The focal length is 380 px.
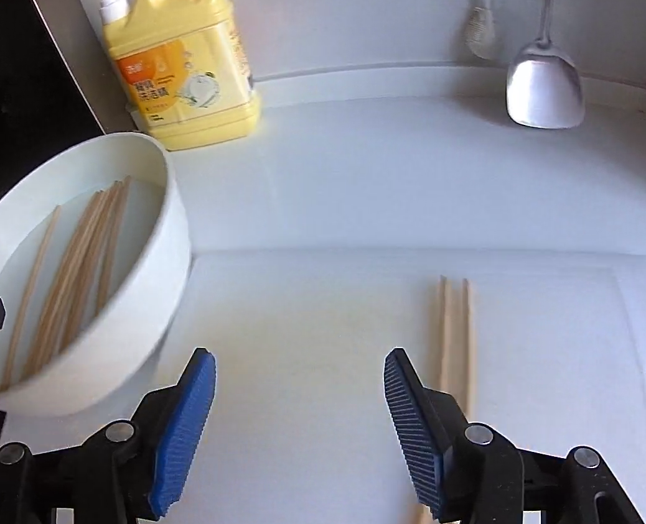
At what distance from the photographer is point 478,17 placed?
0.34 metres

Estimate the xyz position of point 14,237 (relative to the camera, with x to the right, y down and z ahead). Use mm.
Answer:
(-356, -31, 338)

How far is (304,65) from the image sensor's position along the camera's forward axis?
0.42 meters

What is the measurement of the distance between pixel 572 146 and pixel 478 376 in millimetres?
294

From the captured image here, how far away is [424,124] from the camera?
0.39 m

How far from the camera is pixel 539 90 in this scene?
1.071ft

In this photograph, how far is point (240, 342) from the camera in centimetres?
24.8

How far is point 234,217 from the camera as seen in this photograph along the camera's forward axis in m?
0.34

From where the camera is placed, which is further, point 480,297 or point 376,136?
point 376,136

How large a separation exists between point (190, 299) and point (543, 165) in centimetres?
34.4

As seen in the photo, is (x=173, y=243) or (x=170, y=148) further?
(x=170, y=148)

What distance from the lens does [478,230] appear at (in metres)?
0.29

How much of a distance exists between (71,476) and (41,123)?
51.5 cm

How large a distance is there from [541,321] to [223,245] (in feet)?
0.83

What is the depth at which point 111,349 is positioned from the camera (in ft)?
0.69

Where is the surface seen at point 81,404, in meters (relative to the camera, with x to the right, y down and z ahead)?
(-0.173, 0.103, 0.221)

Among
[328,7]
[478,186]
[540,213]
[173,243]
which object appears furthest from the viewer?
[328,7]

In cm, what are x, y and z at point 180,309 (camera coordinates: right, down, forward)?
(-10.7, 3.6, 27.2)

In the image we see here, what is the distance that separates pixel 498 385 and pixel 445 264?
94mm

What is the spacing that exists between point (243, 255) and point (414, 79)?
299 mm

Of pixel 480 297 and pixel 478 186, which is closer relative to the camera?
pixel 480 297

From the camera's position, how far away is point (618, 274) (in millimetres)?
231

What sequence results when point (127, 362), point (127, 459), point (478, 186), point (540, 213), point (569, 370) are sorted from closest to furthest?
point (127, 459) → point (569, 370) → point (127, 362) → point (540, 213) → point (478, 186)
